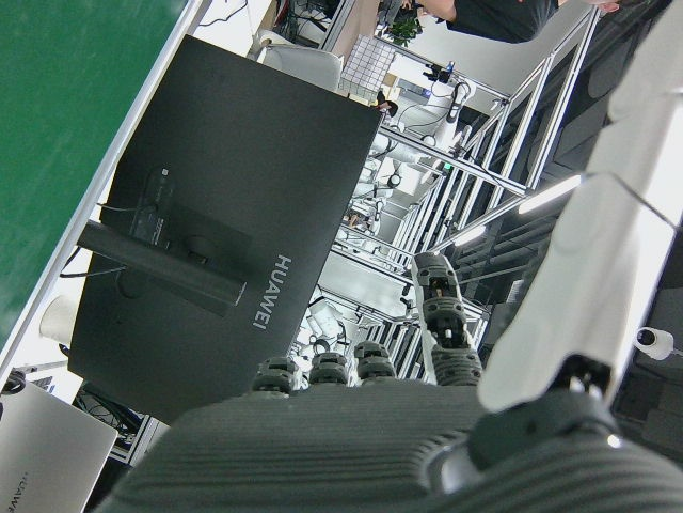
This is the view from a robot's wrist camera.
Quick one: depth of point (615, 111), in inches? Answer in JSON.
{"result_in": 3.1}
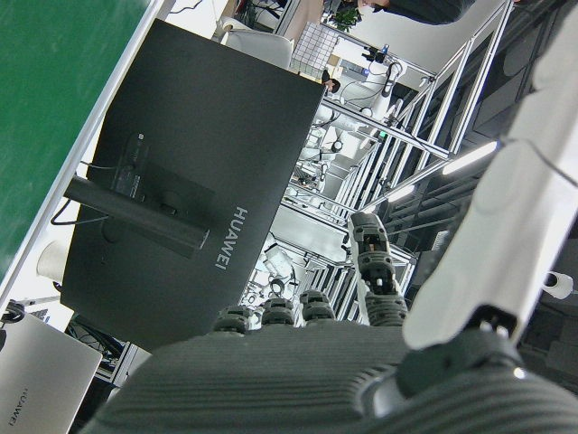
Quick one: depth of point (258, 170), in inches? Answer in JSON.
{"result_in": 24.9}
